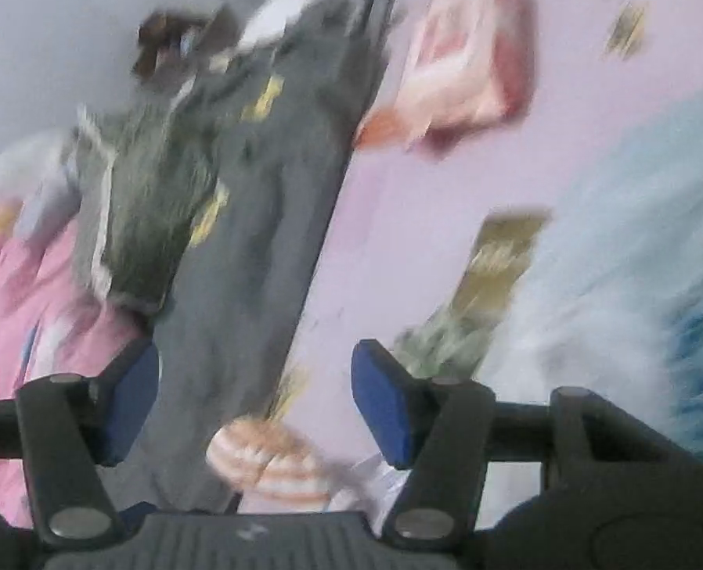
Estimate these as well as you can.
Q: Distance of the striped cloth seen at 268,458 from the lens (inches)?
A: 15.3 in
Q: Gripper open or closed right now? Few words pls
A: Open, fingers apart
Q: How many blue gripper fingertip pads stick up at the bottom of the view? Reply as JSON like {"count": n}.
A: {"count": 2}
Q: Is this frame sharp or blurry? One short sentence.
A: The scene is noticeably blurry, while the gripper itself looks sharper.
